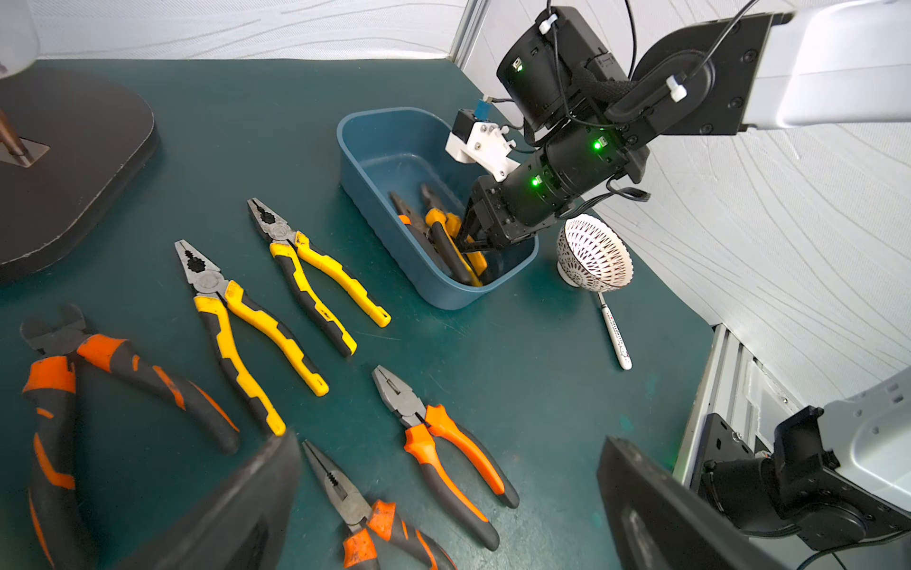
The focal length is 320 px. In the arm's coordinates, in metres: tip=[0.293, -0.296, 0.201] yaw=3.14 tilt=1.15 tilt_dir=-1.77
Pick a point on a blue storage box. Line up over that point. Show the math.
Blue storage box: at (390, 141)
Spot straight below the gripper: (353, 498)
Error right in the picture ≈ -0.020 m (measured parallel to the ground, though from here the point appears right of the landing spot)
Error up in the picture ≈ 0.364 m
Picture right, in the arm's axes = (cos(yaw), sin(yaw)) = (cos(3.14), sin(3.14)) = (-1.000, 0.002)
Picture up, in the arm's axes = (-sin(yaw), cos(yaw)) = (-0.002, -1.000)
Move = error right × picture right + error up × picture up = -0.020 × (-1.000, 0.002) + 0.364 × (-0.002, -1.000) = (0.019, -0.364) m
Goal = tip + move = (0.293, -0.296) + (0.019, -0.364) = (0.312, -0.660) m
Distance to move = √(0.019² + (-0.364)²) = 0.364 m
Lined up already (within 0.02 m)? 0.364 ≥ 0.02, so no
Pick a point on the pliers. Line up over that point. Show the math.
Pliers: at (419, 416)
Spot straight below the gripper: (353, 498)
Error right in the picture ≈ 0.046 m
Error up in the picture ≈ 0.055 m
Picture right, in the arm's axes = (cos(yaw), sin(yaw)) = (cos(3.14), sin(3.14)) = (-1.000, 0.002)
Picture up, in the arm's axes = (-sin(yaw), cos(yaw)) = (-0.002, -1.000)
Move = error right × picture right + error up × picture up = 0.046 × (-1.000, 0.002) + 0.055 × (-0.002, -1.000) = (-0.046, -0.055) m
Goal = tip + move = (0.293, -0.296) + (-0.046, -0.055) = (0.247, -0.351) m
Distance to move = √((-0.046)² + (-0.055)²) = 0.072 m
Lined up already (within 0.02 m)? 0.072 ≥ 0.02, so no
